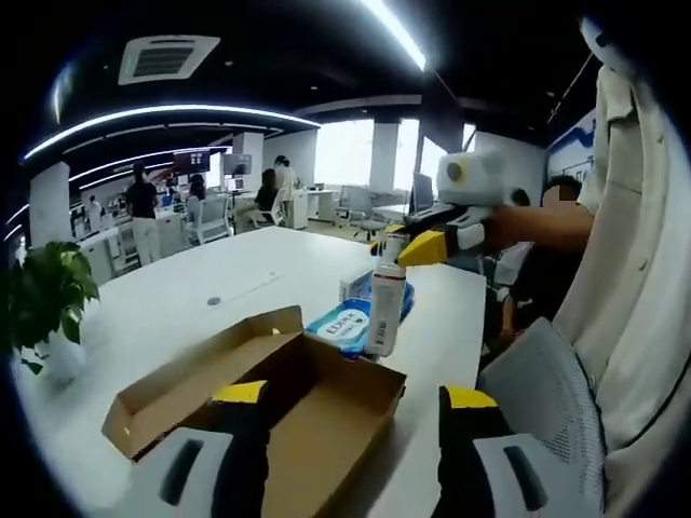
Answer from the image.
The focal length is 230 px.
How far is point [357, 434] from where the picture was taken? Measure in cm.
It's 25.0 cm away.
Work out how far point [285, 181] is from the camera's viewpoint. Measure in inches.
Estimated at 123.3 in.
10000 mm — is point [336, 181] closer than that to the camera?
yes
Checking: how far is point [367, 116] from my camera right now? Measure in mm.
4003 mm, roughly.
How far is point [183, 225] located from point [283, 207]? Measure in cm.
That's roughly 155.5 cm.
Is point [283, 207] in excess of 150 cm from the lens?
yes
